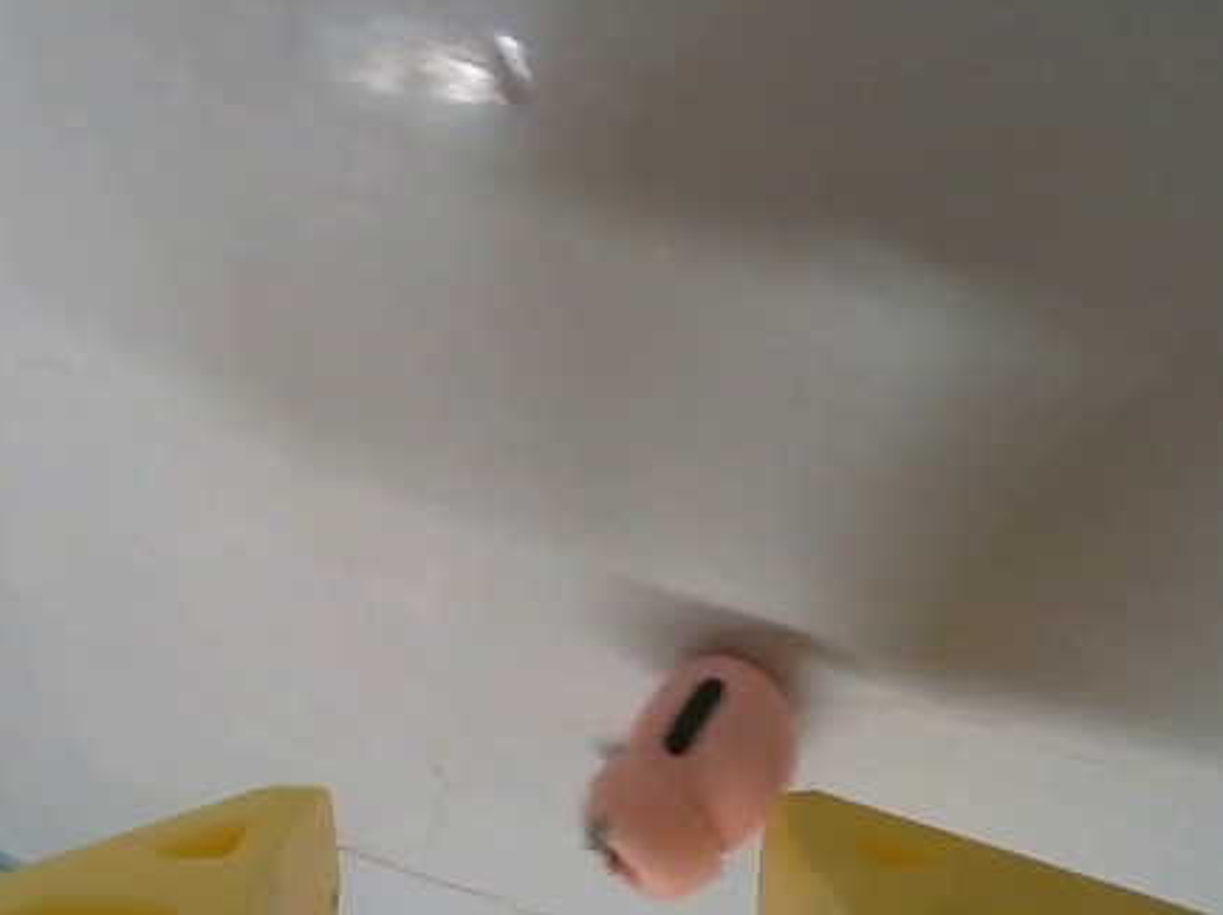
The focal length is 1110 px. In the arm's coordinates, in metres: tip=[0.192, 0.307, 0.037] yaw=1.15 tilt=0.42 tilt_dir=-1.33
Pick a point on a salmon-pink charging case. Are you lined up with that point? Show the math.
Salmon-pink charging case: pixel (704, 761)
Where the gripper would land: (587, 743)
Gap right in the image ≈ 0.011 m
Gap up in the image ≈ 0.000 m
Image right, in the arm's axes = (cos(yaw), sin(yaw)) = (cos(1.15), sin(1.15)) = (0.408, 0.913)
Image up, in the arm's axes = (-sin(yaw), cos(yaw)) = (-0.913, 0.408)
Move = gap right · image right + gap up · image up = 0.011 · (0.408, 0.913) + 0.000 · (-0.913, 0.408) = (0.004, 0.010) m
Goal = tip + move = (0.192, 0.307) + (0.004, 0.010) = (0.196, 0.317) m
Length of the move = √(0.004² + 0.010²) = 0.011 m
Lined up (within 0.02 m)? 0.011 < 0.02, so yes
